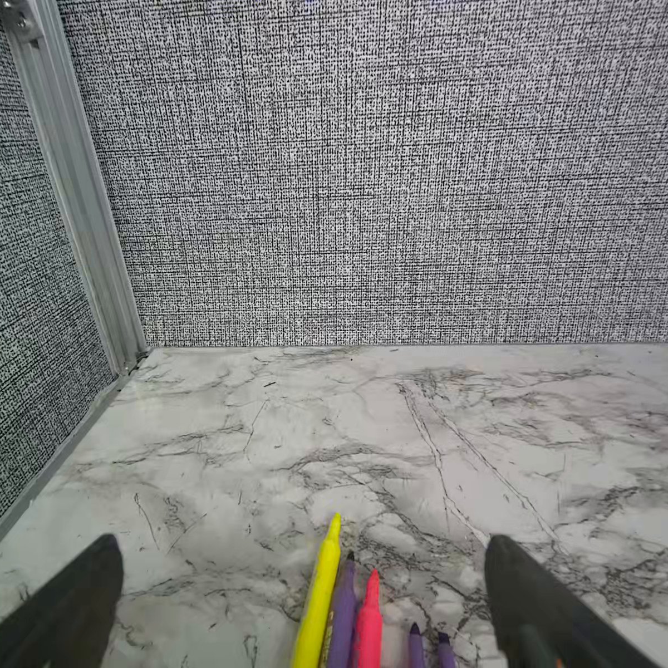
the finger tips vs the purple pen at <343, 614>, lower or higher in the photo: higher
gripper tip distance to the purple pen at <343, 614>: 6.4 inches
